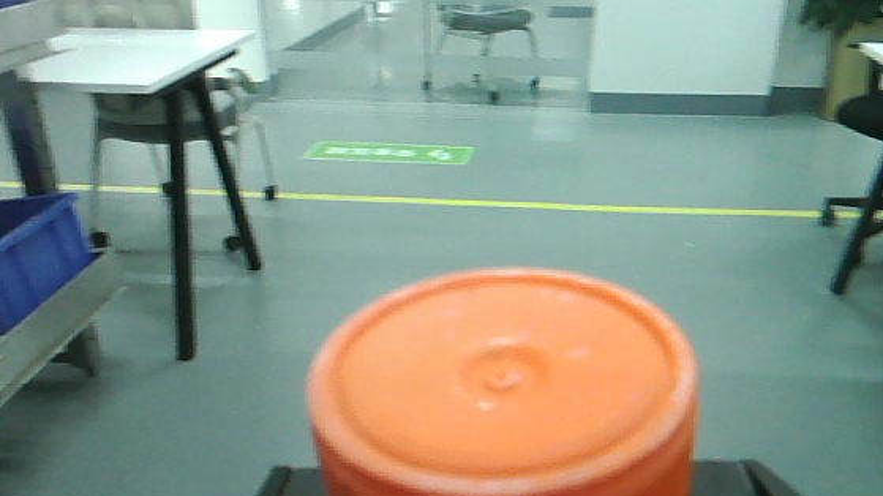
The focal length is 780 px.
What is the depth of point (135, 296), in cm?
241.1
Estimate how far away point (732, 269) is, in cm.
262.2
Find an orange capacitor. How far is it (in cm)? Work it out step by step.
Position in the image: (501, 408)
Edge pixels: (326, 488), (689, 488)
Size in the image = 689 - 326 = 363 px
Actual size ≈ 3.7 cm
Depth = focal length · actual size / size in the image = 780 · 3.7 / 363 = 8.0 cm
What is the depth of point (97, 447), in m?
1.776
